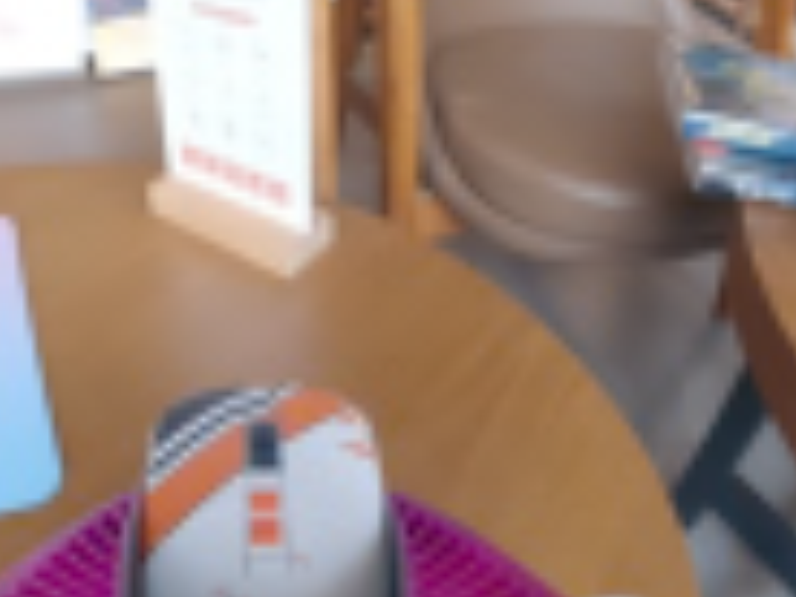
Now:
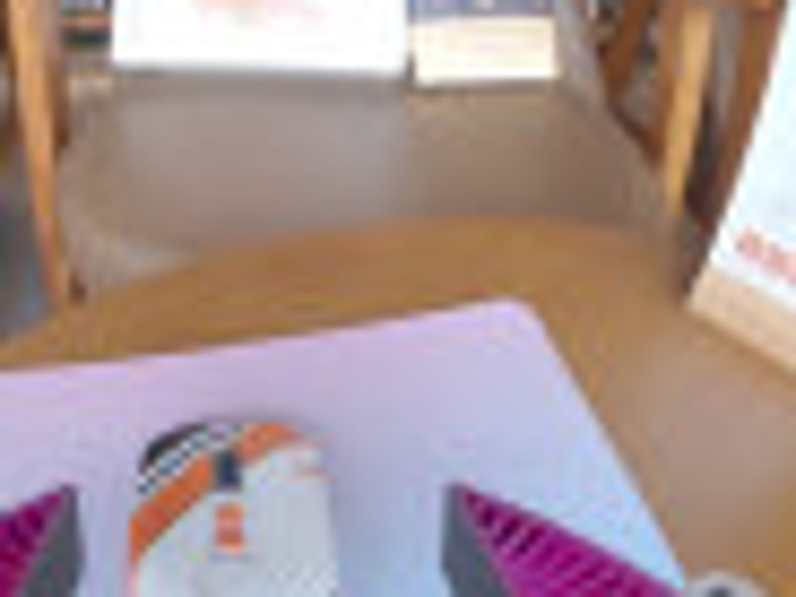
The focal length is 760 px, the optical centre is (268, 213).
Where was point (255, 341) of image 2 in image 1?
out of view
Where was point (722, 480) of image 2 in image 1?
[116, 332]
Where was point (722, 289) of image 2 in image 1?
[177, 194]
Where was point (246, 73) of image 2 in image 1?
out of view
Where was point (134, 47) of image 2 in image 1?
out of view
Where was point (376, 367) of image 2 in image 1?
out of view
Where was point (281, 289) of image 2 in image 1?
out of view
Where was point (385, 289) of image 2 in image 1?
out of view
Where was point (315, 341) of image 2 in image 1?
out of view
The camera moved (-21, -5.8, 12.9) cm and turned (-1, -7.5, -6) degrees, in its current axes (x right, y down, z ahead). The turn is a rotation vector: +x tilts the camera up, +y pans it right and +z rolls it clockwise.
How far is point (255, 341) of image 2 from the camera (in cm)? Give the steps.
Match in image 1: out of view, so can't triangulate
Estimated depth ≈ 31.4 cm
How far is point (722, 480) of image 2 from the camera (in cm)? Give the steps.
Match in image 1: (116, 332)
Lens distortion: too large to triangulate
Estimated depth ≈ 24.4 cm
